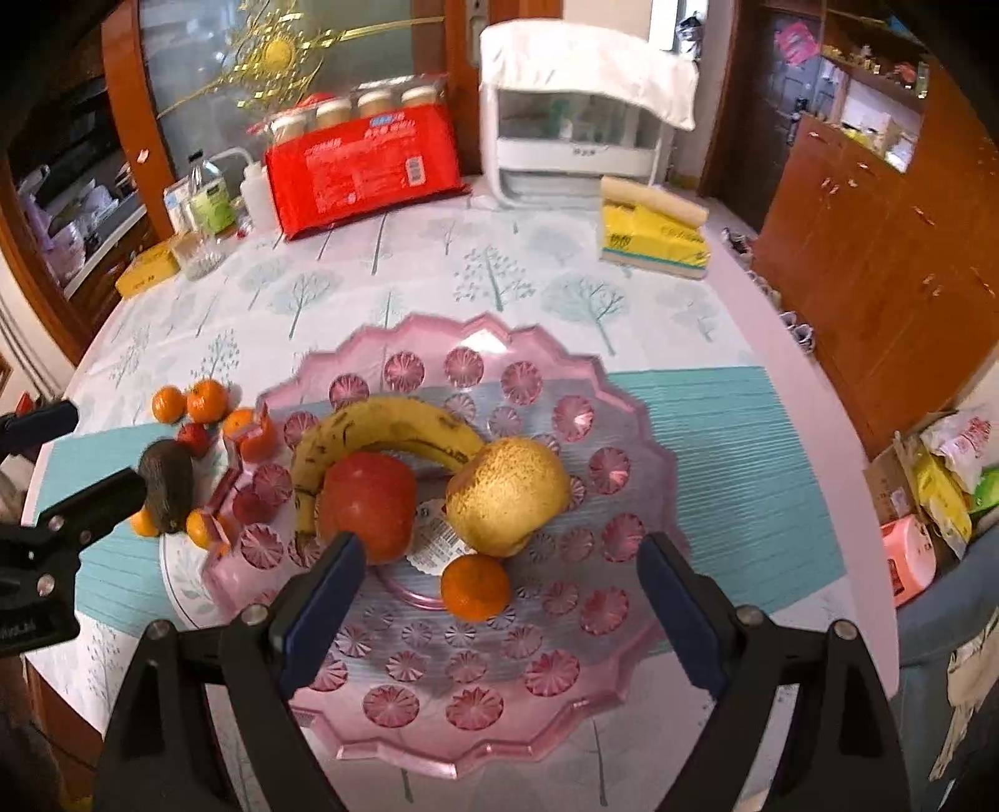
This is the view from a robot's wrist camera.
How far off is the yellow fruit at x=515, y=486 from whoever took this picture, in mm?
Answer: 189 mm
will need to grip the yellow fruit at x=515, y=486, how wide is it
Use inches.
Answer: 2.6 in
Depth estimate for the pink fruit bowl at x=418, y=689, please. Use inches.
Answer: 6.4 in
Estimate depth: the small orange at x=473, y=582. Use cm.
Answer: 19.6 cm
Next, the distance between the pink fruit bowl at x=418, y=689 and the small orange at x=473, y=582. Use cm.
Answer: 6.8 cm
